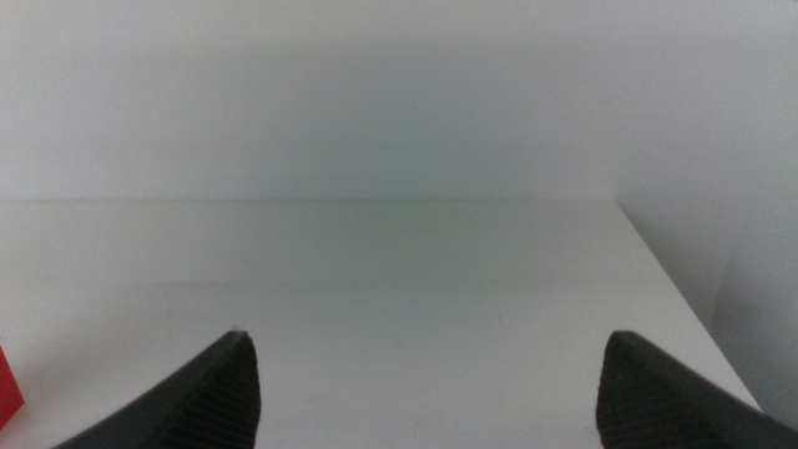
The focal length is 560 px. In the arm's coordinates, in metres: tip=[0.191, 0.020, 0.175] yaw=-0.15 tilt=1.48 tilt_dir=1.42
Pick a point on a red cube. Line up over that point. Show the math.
Red cube: pixel (9, 383)
Where the gripper would land: below the image
Offset right in the image ≈ -0.257 m
Offset up in the image ≈ 0.189 m
Image right, in the arm's axes = (cos(yaw), sin(yaw)) = (cos(-0.15), sin(-0.15)) = (0.989, -0.149)
Image up, in the arm's axes = (-sin(yaw), cos(yaw)) = (0.149, 0.989)
Move = offset right × image right + offset up × image up = -0.257 × (0.989, -0.149) + 0.189 × (0.149, 0.989) = (-0.226, 0.225) m
New position = tip + move = (0.191, 0.020) + (-0.226, 0.225) = (-0.035, 0.245) m
Distance to move = √((-0.226)² + 0.225²) = 0.319 m
Already lined up (within 0.02 m)? 0.319 ≥ 0.02, so no
